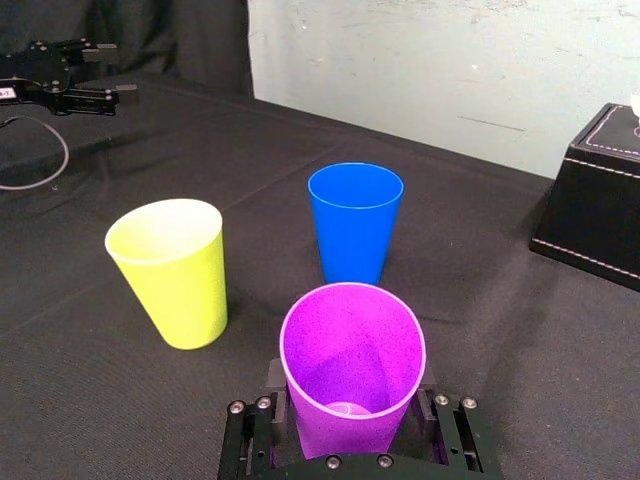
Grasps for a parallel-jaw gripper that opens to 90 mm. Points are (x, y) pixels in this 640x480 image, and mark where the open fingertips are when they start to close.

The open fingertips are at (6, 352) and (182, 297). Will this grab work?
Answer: No

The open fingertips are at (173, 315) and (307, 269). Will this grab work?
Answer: No

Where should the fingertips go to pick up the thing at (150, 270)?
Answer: [[102, 290], [244, 248]]

